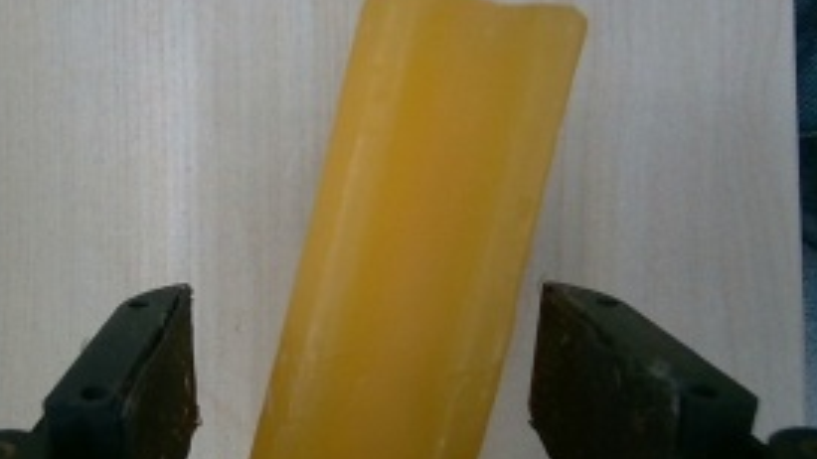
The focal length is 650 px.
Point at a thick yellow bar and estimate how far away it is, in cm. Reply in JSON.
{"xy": [463, 61], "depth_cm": 9.0}
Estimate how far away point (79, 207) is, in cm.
16.3
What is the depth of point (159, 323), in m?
0.088
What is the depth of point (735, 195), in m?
0.150
